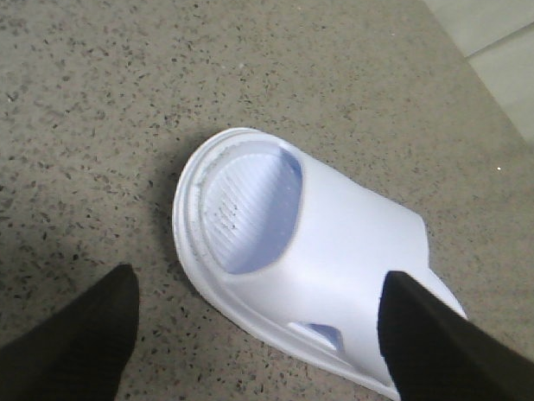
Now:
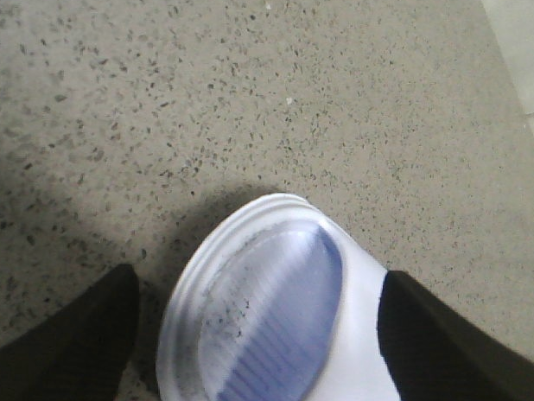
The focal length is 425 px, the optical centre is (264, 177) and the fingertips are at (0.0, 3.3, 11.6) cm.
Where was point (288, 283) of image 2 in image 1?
[265, 196]
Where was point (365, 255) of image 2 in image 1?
[327, 167]
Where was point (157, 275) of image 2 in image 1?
[164, 198]
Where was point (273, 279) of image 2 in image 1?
[252, 191]
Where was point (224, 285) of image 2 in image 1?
[212, 189]
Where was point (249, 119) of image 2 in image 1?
[210, 82]
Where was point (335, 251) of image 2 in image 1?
[298, 166]
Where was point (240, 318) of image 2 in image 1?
[231, 216]
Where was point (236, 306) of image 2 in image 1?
[226, 206]
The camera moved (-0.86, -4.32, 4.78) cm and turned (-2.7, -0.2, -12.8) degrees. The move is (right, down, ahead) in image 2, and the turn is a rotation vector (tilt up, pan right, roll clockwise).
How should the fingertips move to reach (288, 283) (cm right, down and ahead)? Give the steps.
In image 1: (265, 196)
Lens distortion: small
Without the rotation = (265, 196) rotated by (2.7, 0.2, 12.8) degrees = (264, 176)
Disparity in y = 176 − 283 = -107 px
Pixels from centre = 176 − 177 = -1 px
Depth = (focal length × move down − pixels from centre × move ahead) / disparity = (425 × (-4.32) − (-1) × 4.78) / (-107) = (-1836 − (-4.78)) / (-107) = -1831.22 / (-107) = 17.1 cm
Right of the camera = (x − centre x) × depth / focal length = (288 − 264) × 17.1 / 425 = 1.0 cm
Down from the camera = (y − centre y) × depth / focal length = (283 − 177) × 17.1 / 425 = 4.3 cm
Offset = (right, down, depth) − fingertips = (1.0, 4.3, 17.1) − (0.0, 3.3, 11.6) = (1.0, 1.0, 5.5) cm
If I closed now, would that point be between the fingertips? no
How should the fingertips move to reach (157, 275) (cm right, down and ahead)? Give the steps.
In image 1: (164, 198)
Lens distortion: small
Without the rotation = (164, 198) rotated by (2.7, 0.2, 12.8) degrees = (166, 156)
Disparity in y = 156 − 275 = -119 px
Pixels from centre = 156 − 177 = -21 px
Depth = (focal length × move down − pixels from centre × move ahead) / disparity = (425 × (-4.32) − (-21) × 4.78) / (-119) = (-1836 − (-100.38)) / (-119) = -1735.62 / (-119) = 14.6 cm
Right of the camera = (x − centre x) × depth / focal length = (157 − 264) × 14.6 / 425 = -3.7 cm
Down from the camera = (y − centre y) × depth / focal length = (275 − 177) × 14.6 / 425 = 3.4 cm
Offset = (right, down, depth) − fingertips = (-3.7, 3.4, 14.6) − (0.0, 3.3, 11.6) = (-3.7, 0.1, 3.0) cm
If I closed now, would that point be between the fingertips? no
